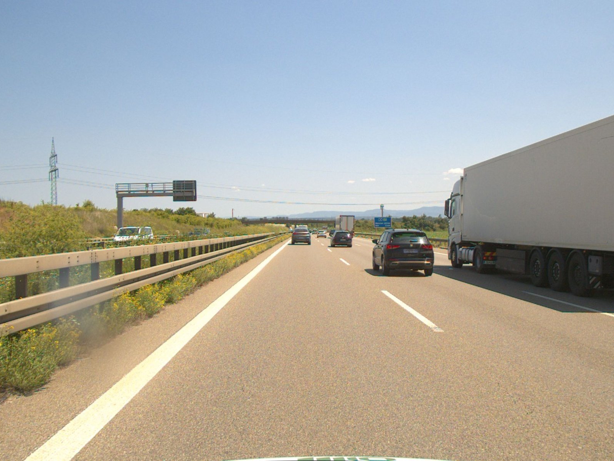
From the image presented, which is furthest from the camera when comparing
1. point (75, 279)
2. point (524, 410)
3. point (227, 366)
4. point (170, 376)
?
point (75, 279)

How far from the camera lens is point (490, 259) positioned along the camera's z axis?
2265cm

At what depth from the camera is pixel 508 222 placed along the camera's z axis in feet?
66.7

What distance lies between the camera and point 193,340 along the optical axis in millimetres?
8817

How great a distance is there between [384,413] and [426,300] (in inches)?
352

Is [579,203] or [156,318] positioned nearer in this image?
[156,318]

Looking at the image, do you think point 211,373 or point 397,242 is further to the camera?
point 397,242

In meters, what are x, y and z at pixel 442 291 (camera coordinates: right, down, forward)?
(3.62, 1.56, 16.54)

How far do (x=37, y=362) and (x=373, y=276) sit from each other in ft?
54.2

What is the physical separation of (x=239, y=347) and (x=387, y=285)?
33.7 ft

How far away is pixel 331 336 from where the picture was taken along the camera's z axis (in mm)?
9205

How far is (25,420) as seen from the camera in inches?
201

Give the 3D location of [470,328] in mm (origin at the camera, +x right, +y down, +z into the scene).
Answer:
(2671, 1529, 10113)

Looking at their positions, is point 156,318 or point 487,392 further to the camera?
point 156,318

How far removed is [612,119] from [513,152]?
20.4ft

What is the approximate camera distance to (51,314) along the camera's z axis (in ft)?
23.9

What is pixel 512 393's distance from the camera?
6.04m

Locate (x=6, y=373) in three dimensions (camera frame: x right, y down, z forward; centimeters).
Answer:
(-278, 126, 577)

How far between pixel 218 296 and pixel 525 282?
1090 centimetres

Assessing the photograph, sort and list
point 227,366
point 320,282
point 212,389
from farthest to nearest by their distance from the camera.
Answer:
point 320,282
point 227,366
point 212,389

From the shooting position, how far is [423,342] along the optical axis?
29.0 feet

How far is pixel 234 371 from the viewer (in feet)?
22.6

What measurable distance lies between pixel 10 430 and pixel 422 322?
740 centimetres
